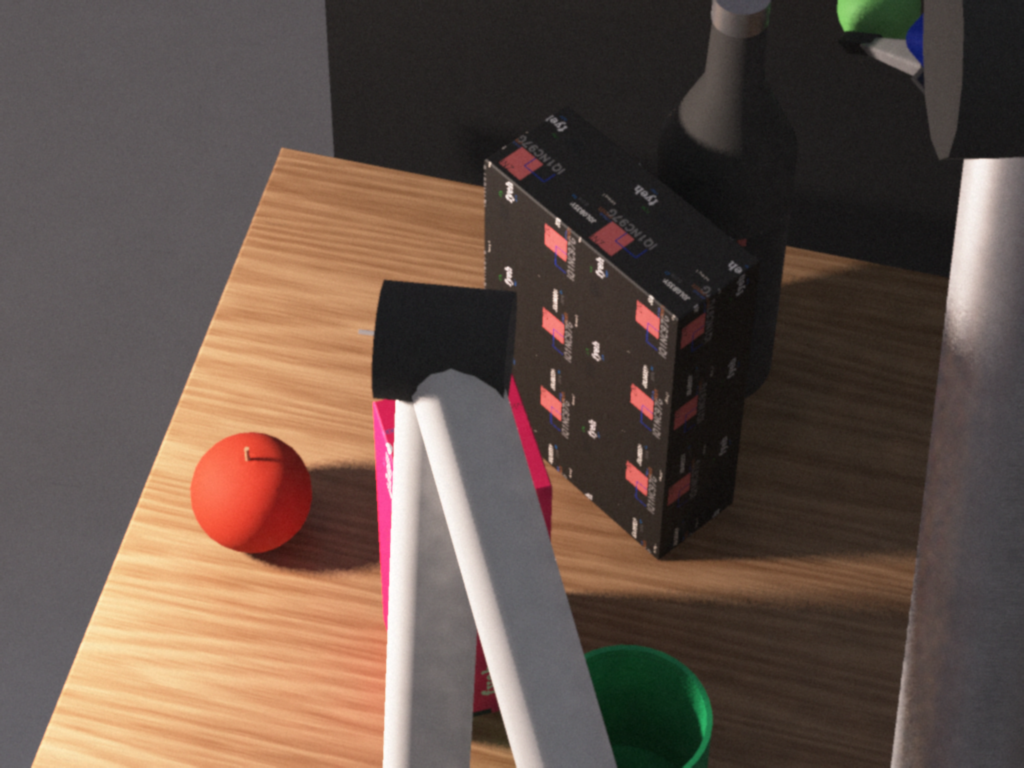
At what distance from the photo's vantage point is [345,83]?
2.02m

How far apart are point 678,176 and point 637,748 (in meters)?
0.31

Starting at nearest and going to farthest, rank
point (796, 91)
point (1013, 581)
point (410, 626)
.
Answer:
point (1013, 581) → point (410, 626) → point (796, 91)

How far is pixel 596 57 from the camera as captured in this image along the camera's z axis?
1936 millimetres

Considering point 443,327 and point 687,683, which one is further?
point 687,683

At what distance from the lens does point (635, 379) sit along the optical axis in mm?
1588

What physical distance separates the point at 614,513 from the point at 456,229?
237 mm

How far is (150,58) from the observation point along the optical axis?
3142 mm

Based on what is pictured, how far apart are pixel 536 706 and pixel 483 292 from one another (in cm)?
18.2

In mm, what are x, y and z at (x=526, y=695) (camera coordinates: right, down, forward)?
(6, 128, 1234)

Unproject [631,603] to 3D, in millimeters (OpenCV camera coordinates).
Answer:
(67, 122, 1671)

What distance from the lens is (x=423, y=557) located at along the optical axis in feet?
4.36

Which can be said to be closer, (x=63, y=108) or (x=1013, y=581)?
(x=1013, y=581)

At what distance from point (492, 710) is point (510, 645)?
39.0 cm

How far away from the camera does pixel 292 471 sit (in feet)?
5.44

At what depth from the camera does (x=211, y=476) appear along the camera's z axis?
165.2 centimetres

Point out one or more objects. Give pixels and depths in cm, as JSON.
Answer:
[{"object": "box", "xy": [622, 327], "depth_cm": 156.7}]

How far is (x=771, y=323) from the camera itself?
1722mm
